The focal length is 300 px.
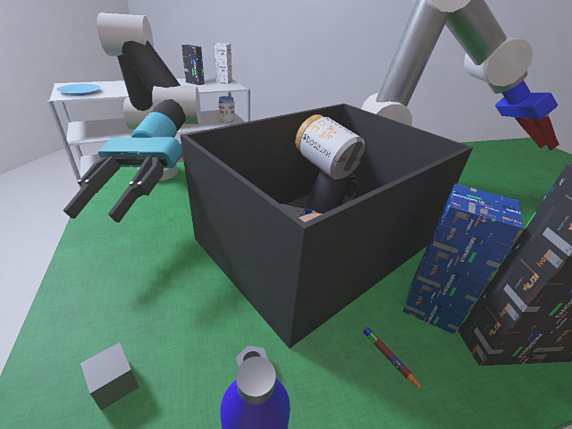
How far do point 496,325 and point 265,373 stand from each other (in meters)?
0.341

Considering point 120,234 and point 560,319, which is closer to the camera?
point 560,319

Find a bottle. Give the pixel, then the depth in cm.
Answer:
(256, 399), 22.1 cm

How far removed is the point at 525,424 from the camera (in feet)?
1.234

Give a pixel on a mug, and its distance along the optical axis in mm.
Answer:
(331, 192), 586 mm

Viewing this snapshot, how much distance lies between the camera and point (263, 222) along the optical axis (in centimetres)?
37.3

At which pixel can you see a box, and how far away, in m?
(462, 256), 0.405 m

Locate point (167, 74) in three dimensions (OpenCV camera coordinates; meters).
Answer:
(-0.237, -0.279, 0.607)

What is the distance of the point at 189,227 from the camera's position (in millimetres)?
648

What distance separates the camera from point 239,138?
0.562 metres

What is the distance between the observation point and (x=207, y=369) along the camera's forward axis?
1.331 ft

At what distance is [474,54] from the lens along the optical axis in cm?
69.3

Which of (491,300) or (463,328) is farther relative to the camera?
(463,328)

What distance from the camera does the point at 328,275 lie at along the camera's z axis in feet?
1.319

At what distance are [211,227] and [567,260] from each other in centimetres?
46.8

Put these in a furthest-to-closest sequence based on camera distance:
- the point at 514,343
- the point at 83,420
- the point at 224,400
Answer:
the point at 514,343 → the point at 83,420 → the point at 224,400

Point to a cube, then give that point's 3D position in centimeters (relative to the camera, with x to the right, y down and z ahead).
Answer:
(109, 376), at (-20.3, 18.6, 34.9)

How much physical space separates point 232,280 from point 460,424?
371 mm

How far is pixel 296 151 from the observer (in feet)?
2.214

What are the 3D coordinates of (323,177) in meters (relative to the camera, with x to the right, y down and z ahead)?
(0.074, -0.072, 0.588)

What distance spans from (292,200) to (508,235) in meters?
0.466
